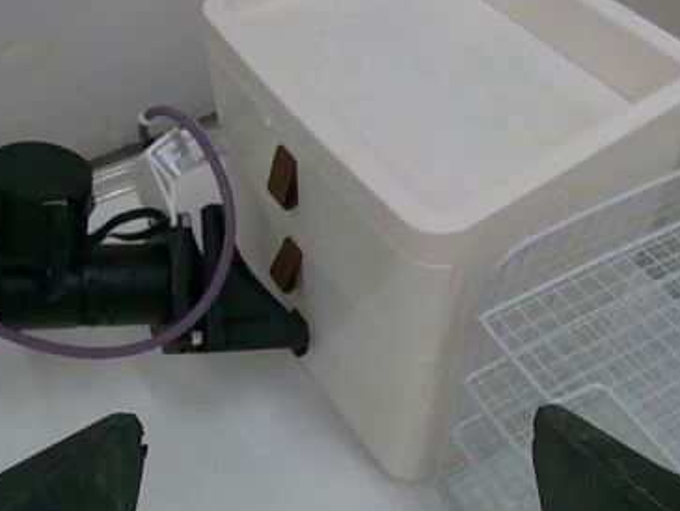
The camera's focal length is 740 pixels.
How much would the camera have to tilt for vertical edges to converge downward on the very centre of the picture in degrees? 44 degrees
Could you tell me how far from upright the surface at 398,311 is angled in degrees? 0 degrees
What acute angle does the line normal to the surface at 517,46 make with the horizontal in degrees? 89 degrees
